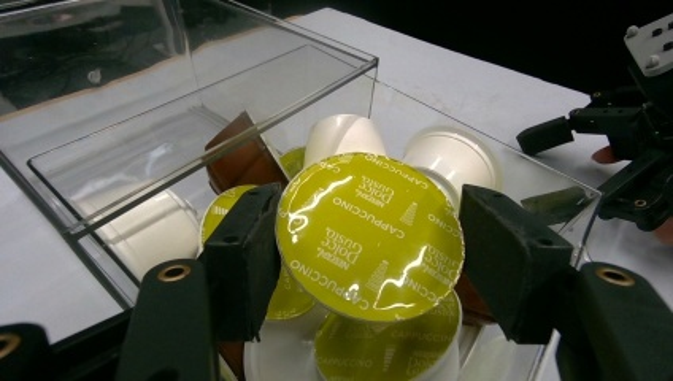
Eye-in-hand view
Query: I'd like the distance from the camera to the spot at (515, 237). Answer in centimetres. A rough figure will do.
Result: 8 centimetres.
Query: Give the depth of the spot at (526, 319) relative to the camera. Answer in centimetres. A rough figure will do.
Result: 7 centimetres.
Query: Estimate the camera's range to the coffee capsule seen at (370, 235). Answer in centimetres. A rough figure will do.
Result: 9 centimetres.
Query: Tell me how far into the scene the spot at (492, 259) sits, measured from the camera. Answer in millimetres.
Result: 84 millimetres.
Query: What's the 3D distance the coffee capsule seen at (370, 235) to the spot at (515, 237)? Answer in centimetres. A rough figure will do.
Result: 3 centimetres.
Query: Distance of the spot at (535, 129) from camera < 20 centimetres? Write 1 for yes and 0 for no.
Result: 0
